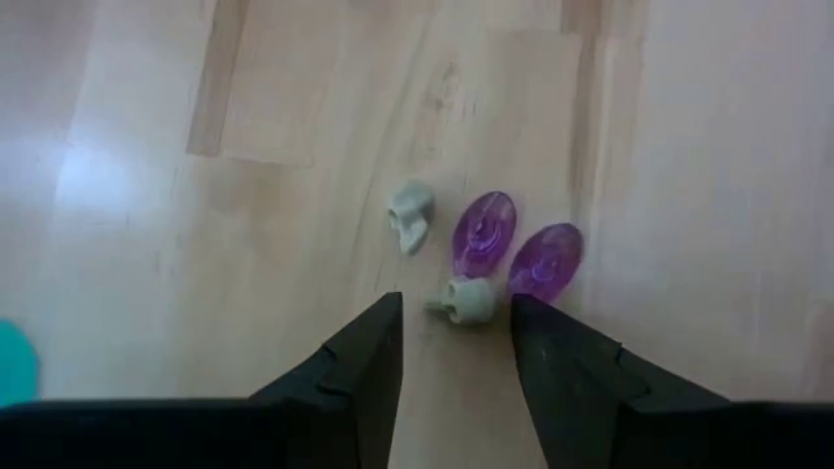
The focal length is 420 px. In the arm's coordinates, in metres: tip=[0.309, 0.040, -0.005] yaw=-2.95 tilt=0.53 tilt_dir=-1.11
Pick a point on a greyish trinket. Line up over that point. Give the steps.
Greyish trinket: at (471, 302)
Spot straight below the gripper: (459, 312)
Gap right in the picture ≈ 0.004 m
Gap up in the picture ≈ 0.002 m
Picture right, in the arm's axes = (cos(yaw), sin(yaw)) = (cos(-2.95), sin(-2.95)) = (-0.982, -0.190)
Picture up, in the arm's axes = (-sin(yaw), cos(yaw)) = (0.190, -0.982)
Move = gap right × picture right + gap up × picture up = 0.004 × (-0.982, -0.190) + 0.002 × (0.190, -0.982) = (-0.004, -0.003) m
New position = tip + move = (0.309, 0.040) + (-0.004, -0.003) = (0.305, 0.037) m
Length of the move = √((-0.004)² + (-0.003)²) = 0.005 m
Lined up already (within 0.02 m)? 0.005 < 0.02, so yes
